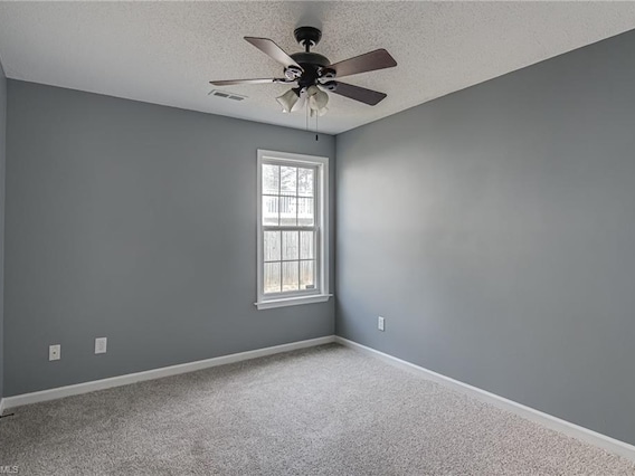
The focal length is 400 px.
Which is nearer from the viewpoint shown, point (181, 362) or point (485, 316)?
point (485, 316)

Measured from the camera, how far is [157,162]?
12.3 feet

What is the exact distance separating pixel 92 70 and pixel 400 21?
224 cm

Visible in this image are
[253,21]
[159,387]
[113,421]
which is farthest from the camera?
[159,387]

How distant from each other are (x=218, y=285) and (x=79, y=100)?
201 cm

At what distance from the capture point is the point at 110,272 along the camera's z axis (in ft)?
11.6

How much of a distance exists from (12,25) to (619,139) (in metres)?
3.62

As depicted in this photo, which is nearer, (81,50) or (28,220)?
(81,50)

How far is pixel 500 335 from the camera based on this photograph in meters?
3.07

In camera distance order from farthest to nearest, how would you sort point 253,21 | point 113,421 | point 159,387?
point 159,387
point 113,421
point 253,21

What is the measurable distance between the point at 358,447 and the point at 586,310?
170 cm

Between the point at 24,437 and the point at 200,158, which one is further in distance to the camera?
the point at 200,158

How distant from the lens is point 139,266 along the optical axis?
3.67 meters

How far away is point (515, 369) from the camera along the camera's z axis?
2953 millimetres

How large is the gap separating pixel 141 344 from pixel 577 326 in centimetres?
347

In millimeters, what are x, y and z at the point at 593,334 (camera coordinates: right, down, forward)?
(1748, 613, 2514)

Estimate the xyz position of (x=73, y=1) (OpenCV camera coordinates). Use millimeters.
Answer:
(-1256, -1218, 2119)

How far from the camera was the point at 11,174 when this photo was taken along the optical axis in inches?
123

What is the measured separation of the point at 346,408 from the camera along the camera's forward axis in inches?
120

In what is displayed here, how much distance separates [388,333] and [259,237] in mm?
1673

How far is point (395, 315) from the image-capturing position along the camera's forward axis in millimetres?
4019

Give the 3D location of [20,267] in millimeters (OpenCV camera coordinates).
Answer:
(-2281, 228, 3177)

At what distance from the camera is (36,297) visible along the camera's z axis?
324 centimetres
